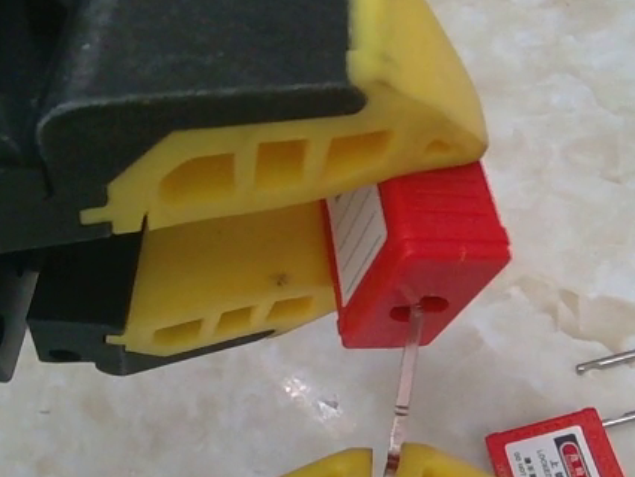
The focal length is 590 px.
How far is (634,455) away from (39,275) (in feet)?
0.74

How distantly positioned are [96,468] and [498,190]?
0.25 metres

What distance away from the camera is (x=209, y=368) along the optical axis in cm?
30.4

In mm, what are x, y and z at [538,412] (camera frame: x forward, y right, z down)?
(242, 95, 75)

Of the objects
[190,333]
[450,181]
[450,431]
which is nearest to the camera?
[450,181]

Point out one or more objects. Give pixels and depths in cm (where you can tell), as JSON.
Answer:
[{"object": "flat metal key", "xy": [404, 370]}, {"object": "red plastic padlock", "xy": [422, 252], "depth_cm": 9.0}]

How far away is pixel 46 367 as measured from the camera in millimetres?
338

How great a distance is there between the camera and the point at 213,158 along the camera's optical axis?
8.3 centimetres

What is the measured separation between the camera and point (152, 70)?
0.219ft

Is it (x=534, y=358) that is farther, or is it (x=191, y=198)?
(x=534, y=358)

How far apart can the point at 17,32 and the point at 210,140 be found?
0.03m

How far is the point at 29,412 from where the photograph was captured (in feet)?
1.07

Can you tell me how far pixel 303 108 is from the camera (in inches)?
2.91

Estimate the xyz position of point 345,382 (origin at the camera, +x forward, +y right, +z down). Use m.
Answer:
(0.277, 0.013, 0.069)

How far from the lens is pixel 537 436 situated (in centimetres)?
21.9

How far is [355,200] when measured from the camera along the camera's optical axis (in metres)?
0.11

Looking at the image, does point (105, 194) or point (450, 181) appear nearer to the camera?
point (105, 194)

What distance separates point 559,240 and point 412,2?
215 millimetres
